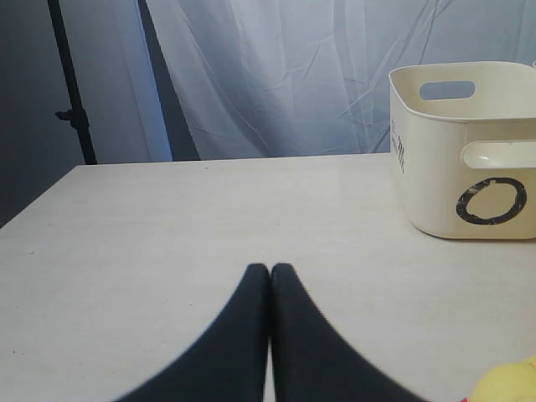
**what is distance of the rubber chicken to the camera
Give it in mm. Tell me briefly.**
About 237 millimetres from the camera.

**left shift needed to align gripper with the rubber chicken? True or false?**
false

